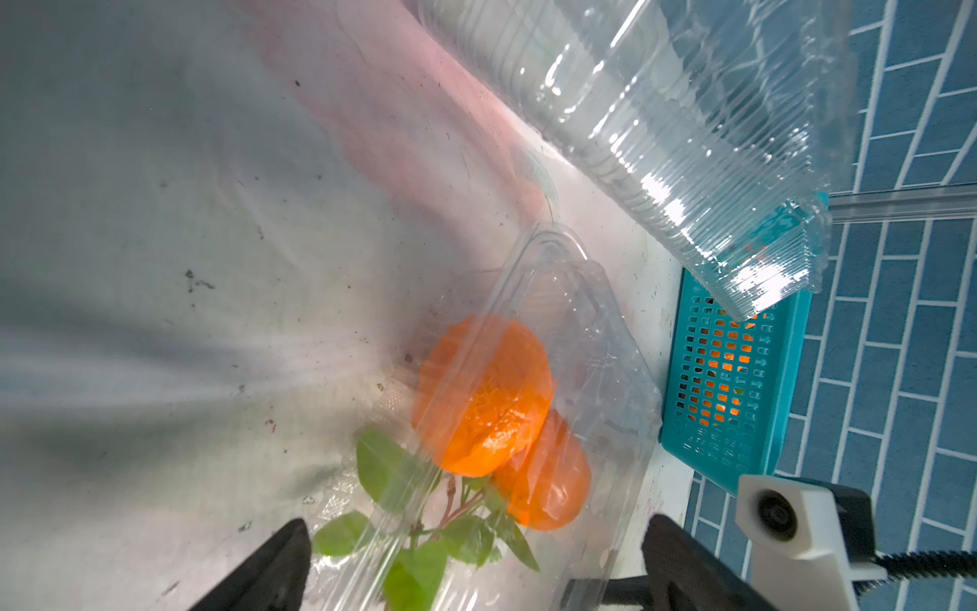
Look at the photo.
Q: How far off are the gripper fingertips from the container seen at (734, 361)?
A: approx. 38.1 cm
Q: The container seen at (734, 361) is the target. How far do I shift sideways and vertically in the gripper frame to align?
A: right: 27.2 cm, then down: 10.8 cm
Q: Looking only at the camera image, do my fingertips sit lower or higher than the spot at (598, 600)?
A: higher
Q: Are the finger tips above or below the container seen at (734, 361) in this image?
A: below
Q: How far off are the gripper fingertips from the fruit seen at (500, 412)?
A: approx. 4.3 cm
